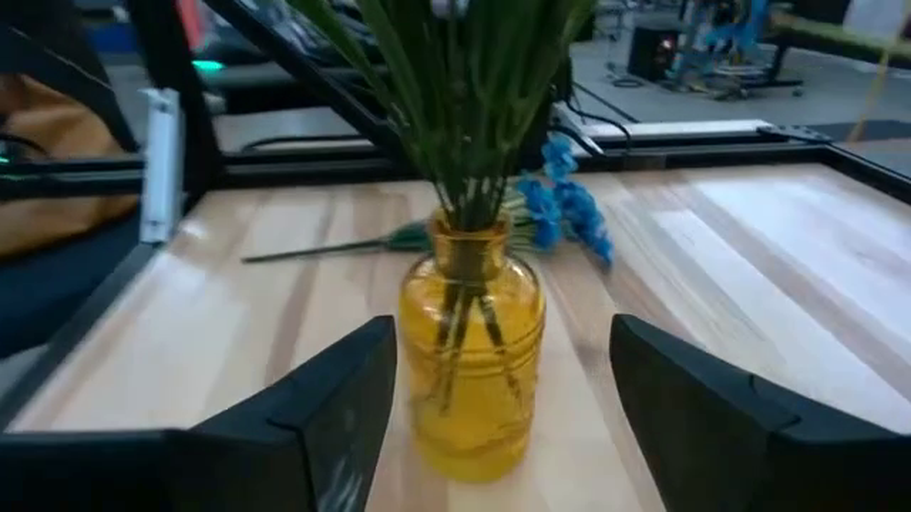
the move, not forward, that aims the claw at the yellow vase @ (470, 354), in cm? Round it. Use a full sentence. Aiming the tool tip at the yellow vase @ (470, 354) without moving forward requires 1 cm left and 4 cm down.
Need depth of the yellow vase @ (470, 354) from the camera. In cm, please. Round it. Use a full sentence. The range from the camera to the yellow vase @ (470, 354) is 18 cm.
